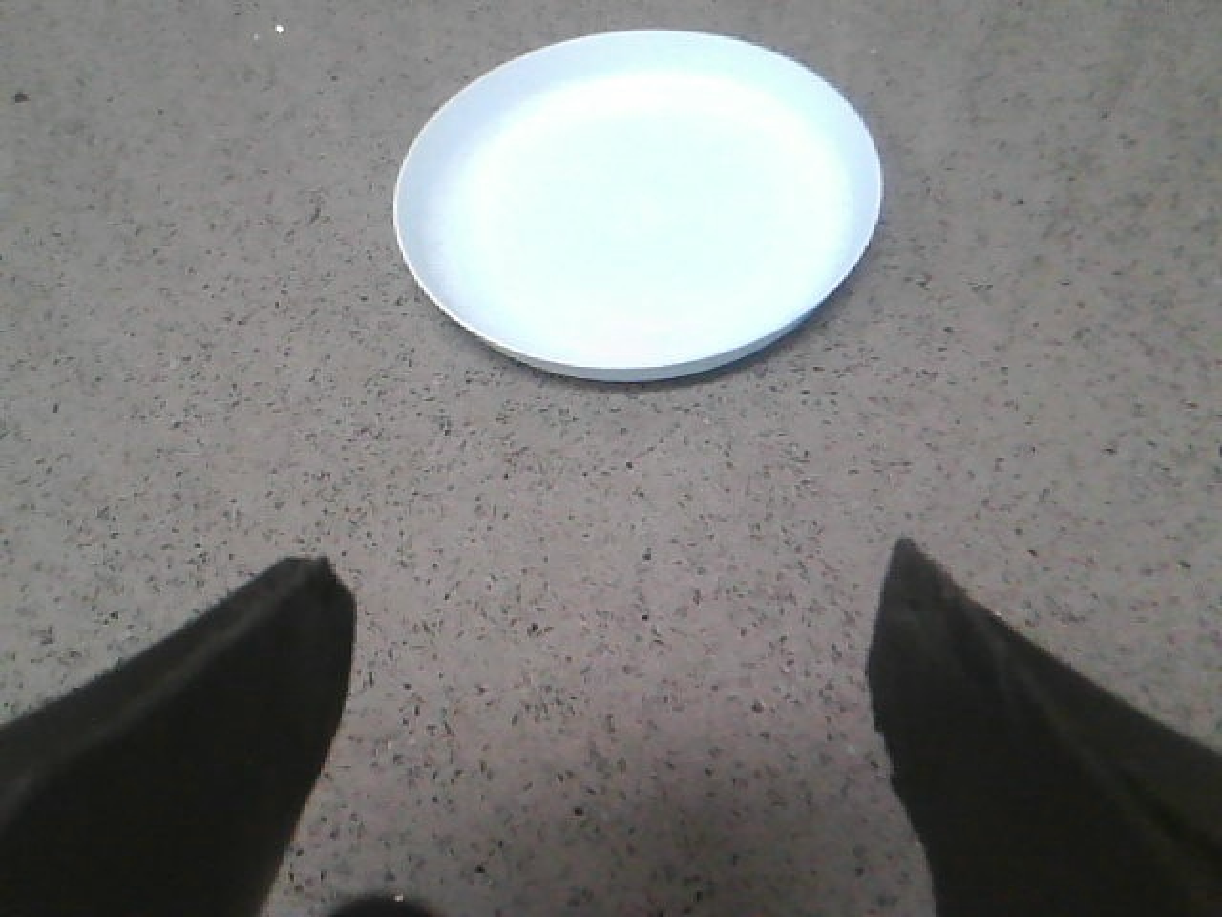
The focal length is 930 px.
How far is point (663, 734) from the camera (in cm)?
25.8
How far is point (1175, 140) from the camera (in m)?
0.373
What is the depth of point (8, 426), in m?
0.338
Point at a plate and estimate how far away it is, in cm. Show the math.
Position in the image: (631, 205)
Edge pixels: (394, 206), (879, 206)
Apparent size = 879 - 394 = 485 px
Real size: about 18.1 cm
Distance = focal length * real size / apparent size = 930 * 18.1 / 485 = 34.7 cm
